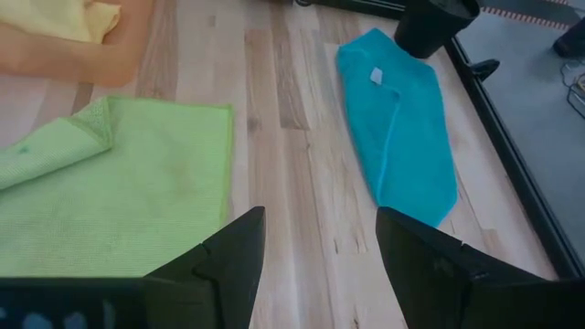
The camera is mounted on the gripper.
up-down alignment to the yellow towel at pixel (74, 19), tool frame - Up 3.7 in.
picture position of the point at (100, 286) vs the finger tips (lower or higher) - Lower.
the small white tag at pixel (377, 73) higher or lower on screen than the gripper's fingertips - Higher.
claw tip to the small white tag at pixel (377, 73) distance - 15.5 in.
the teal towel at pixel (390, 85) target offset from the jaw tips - Right 5.6 in / up 0.4 in / forward 15.4 in.
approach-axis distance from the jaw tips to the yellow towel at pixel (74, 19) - 10.6 in.
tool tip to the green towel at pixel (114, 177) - 10.6 in.
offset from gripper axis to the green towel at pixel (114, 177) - Left 7.6 in / down 2.3 in.
